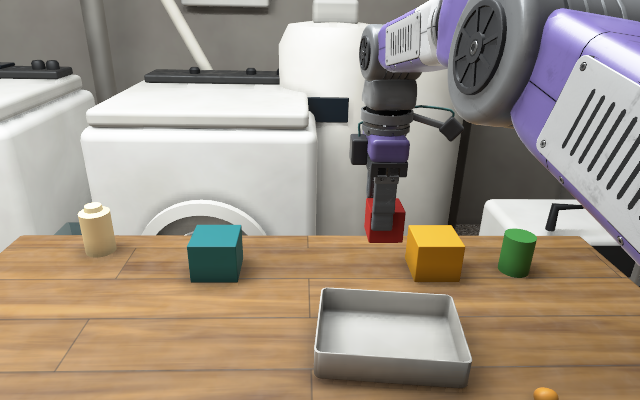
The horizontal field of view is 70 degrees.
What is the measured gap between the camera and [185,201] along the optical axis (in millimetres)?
1584

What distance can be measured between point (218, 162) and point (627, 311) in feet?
3.870

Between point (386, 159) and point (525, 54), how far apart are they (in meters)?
0.340

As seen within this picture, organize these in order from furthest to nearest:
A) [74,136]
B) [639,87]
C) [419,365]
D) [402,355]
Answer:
[74,136] > [402,355] > [419,365] > [639,87]

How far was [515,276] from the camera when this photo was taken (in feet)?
3.015

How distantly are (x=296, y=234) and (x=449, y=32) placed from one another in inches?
52.37

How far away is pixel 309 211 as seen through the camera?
1621 millimetres

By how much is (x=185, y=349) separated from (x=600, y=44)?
0.677 m

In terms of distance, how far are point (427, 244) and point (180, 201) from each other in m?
0.988

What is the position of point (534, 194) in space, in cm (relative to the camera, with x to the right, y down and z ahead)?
(133.6, -3.4, 287.4)

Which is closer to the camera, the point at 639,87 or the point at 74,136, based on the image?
the point at 639,87

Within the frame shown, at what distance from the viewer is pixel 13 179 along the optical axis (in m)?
1.541

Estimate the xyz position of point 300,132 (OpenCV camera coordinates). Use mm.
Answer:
(-64, -223, 1521)

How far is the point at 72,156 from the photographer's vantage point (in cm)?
191.0

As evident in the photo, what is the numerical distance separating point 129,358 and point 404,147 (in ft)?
1.673

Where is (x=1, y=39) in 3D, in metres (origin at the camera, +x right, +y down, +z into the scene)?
(-1.658, -0.835, 2.402)

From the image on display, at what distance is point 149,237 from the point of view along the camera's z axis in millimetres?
1040

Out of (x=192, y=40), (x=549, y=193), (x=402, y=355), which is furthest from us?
(x=549, y=193)

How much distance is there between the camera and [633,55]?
0.197 metres

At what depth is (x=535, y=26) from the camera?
0.815 ft

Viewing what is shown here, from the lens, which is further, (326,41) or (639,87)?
(326,41)

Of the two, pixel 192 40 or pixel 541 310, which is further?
pixel 192 40

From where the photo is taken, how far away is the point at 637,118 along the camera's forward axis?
185 millimetres
